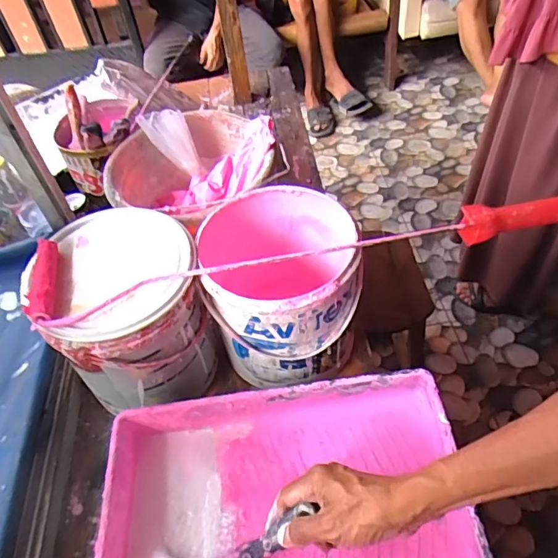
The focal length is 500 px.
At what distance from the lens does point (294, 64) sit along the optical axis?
234.7 cm

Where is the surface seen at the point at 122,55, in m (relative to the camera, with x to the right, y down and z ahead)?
(-0.654, -0.935, 2.069)

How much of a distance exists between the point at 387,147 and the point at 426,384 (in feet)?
5.88

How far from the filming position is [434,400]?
1.722ft

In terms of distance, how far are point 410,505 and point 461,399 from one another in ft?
3.54

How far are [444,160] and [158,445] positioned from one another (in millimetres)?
1868

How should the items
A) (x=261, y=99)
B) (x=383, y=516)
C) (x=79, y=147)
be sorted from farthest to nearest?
(x=261, y=99)
(x=79, y=147)
(x=383, y=516)

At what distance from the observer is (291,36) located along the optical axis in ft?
7.28

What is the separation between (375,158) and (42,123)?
139.0cm

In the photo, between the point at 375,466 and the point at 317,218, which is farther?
the point at 317,218

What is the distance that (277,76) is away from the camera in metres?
1.16

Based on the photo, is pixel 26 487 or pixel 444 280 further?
pixel 444 280

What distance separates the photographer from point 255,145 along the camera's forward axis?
2.318 feet

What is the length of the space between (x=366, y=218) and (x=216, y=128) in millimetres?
1164

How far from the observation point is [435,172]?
2.04 meters

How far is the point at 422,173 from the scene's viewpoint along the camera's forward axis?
2.05 metres

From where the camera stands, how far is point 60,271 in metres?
0.53

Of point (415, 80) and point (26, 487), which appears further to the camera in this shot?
point (415, 80)

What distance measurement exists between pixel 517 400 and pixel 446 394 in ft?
0.60

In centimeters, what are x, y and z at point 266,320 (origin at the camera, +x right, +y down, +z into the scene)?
(-1.2, 4.2, 50.9)

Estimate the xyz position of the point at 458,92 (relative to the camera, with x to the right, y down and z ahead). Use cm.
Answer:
(88.3, -91.6, 243.7)

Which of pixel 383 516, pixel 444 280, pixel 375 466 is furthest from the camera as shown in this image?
pixel 444 280

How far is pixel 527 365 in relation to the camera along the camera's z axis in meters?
1.43
